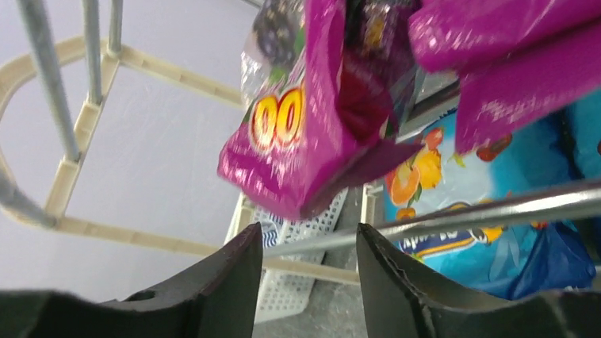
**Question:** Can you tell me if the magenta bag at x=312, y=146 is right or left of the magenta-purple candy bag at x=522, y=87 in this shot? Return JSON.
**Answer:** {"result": "left"}

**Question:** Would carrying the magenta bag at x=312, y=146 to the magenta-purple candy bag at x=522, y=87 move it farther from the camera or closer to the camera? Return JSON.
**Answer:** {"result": "closer"}

